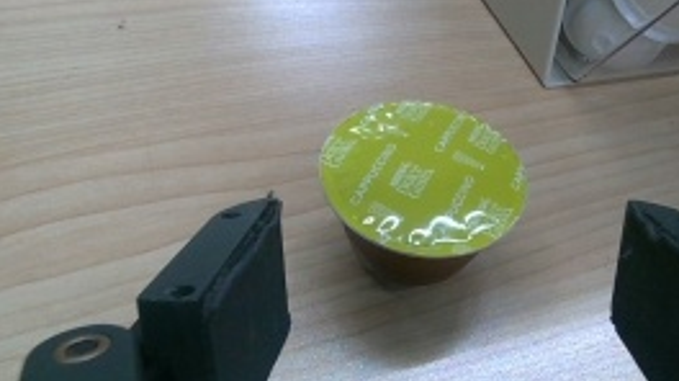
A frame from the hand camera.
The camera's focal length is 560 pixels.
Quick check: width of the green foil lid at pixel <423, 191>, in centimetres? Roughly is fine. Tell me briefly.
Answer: roughly 5 centimetres
